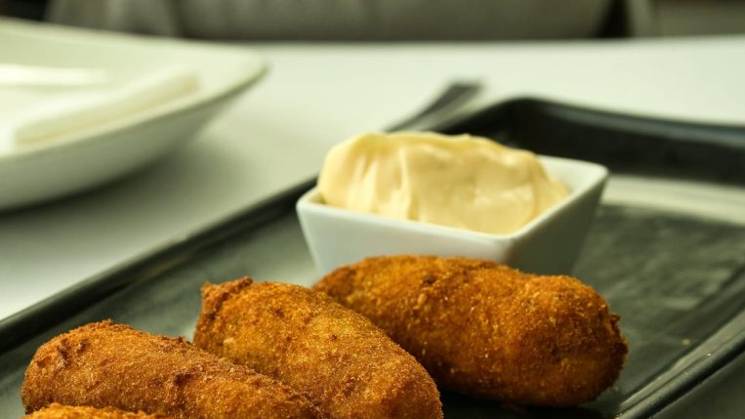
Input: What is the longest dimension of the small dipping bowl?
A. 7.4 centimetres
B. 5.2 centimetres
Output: A
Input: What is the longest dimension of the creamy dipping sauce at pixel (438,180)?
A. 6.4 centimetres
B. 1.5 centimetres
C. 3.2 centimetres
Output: A
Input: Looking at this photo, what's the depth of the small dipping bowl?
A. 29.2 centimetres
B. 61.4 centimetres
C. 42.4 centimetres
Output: C
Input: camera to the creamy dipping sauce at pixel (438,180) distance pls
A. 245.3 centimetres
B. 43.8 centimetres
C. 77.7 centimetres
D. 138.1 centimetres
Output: B
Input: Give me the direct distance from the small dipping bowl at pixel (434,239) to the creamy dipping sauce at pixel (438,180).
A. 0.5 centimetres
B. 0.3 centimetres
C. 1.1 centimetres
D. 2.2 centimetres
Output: D
